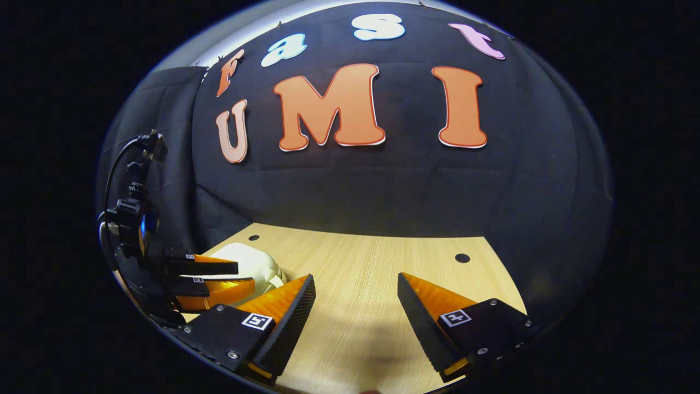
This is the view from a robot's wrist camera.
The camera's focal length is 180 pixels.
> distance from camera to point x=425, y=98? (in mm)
332 mm
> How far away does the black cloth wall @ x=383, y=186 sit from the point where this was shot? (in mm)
498 mm
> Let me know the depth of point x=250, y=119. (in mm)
510 mm
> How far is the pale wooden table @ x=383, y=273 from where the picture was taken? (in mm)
430 mm
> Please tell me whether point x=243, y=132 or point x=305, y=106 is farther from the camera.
Point x=243, y=132
